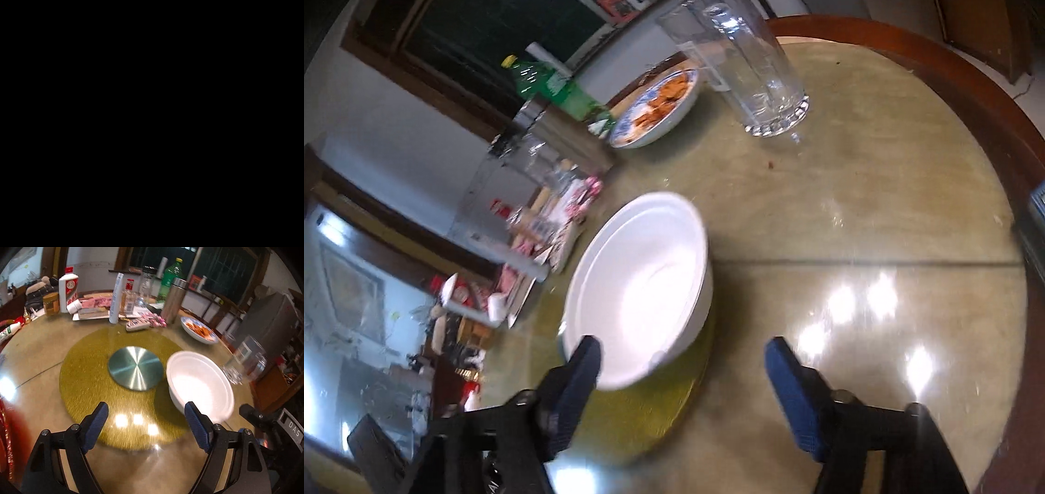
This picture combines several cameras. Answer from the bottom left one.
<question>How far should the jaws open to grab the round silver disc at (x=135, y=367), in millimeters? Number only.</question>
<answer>120</answer>
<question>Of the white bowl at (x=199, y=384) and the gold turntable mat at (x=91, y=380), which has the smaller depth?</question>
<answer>gold turntable mat</answer>
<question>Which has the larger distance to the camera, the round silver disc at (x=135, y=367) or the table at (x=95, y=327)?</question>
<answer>table</answer>
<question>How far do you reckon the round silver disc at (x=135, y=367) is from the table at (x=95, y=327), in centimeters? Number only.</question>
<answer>20.8</answer>
